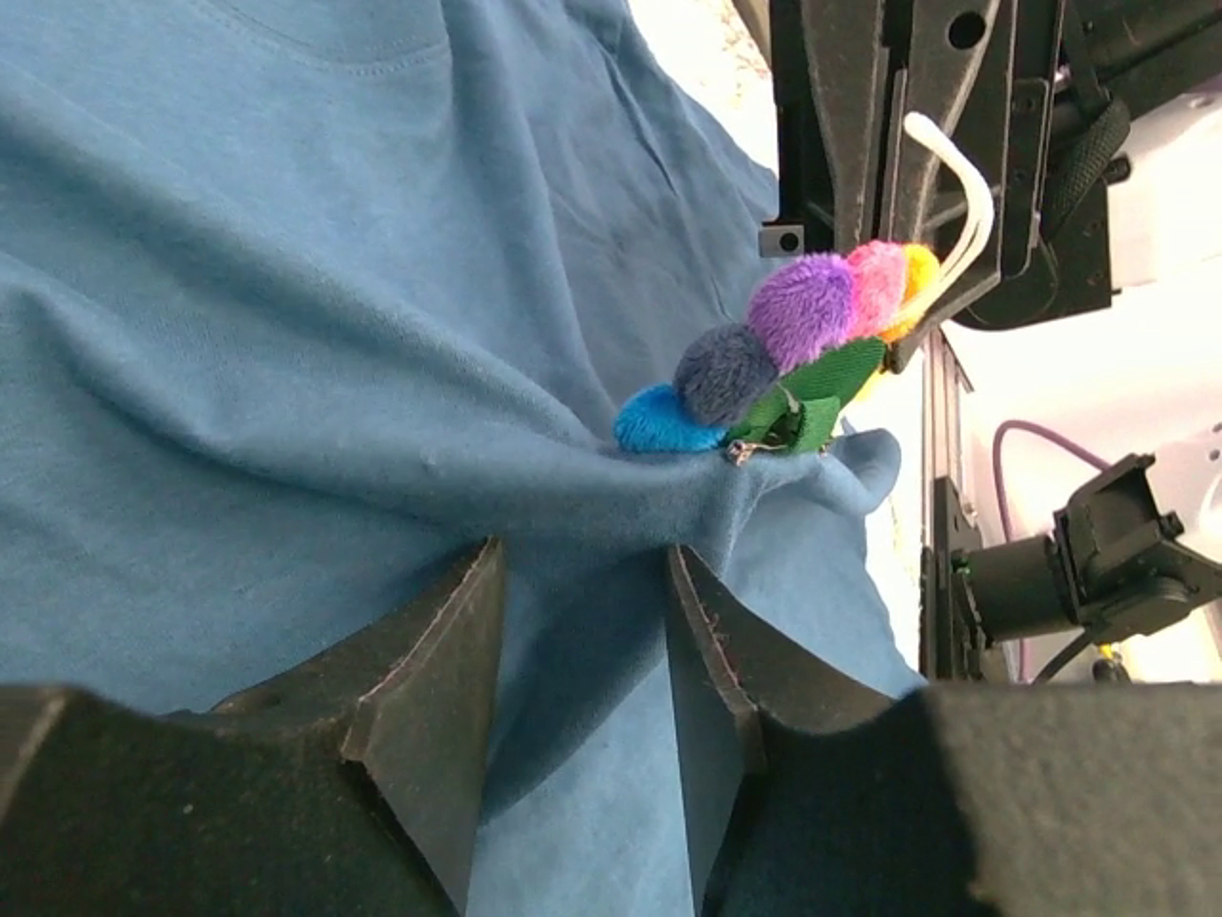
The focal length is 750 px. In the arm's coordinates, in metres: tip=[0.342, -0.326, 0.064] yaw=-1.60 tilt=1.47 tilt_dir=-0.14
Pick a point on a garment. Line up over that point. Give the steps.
Garment: pixel (371, 348)
Spot straight below the gripper: (583, 562)
Offset right in the picture ≈ -0.043 m
Offset up in the picture ≈ 0.040 m
Picture right, in the arm's axes = (cos(yaw), sin(yaw)) = (cos(-1.60), sin(-1.60)) = (-0.029, -1.000)
Picture up, in the arm's axes = (-sin(yaw), cos(yaw)) = (1.000, -0.029)
Move = offset right * picture right + offset up * picture up = -0.043 * (-0.029, -1.000) + 0.040 * (1.000, -0.029) = (0.041, 0.042) m
Target = tip + move = (0.342, -0.326) + (0.041, 0.042) = (0.383, -0.284) m
Length of the move = sqrt(0.041^2 + 0.042^2) = 0.059 m
Lined up before moving (within 0.02 m)? 0.059 >= 0.02, so no
